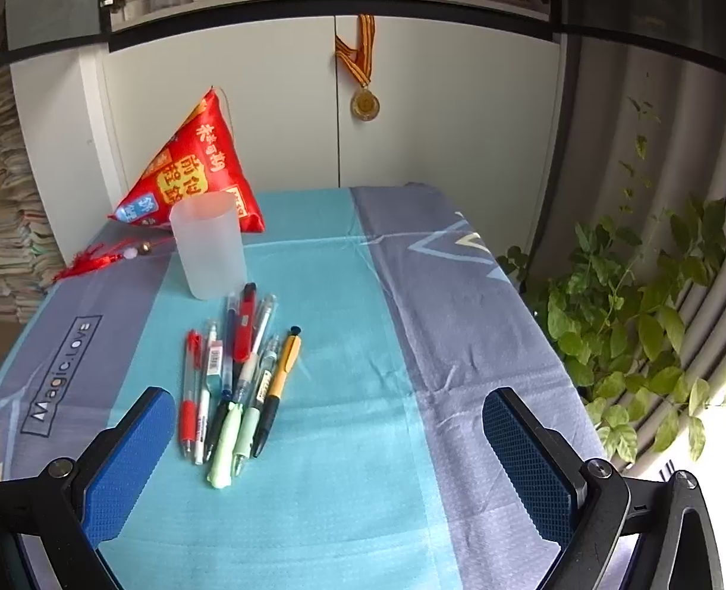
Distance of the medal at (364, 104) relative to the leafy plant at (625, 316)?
~0.629 m
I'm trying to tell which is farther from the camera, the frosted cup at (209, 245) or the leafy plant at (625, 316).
The leafy plant
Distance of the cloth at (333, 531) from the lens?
~0.194 m
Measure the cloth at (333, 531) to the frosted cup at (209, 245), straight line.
~0.267 m
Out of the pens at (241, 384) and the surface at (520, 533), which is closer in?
The surface at (520, 533)
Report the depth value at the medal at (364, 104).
~0.674 m
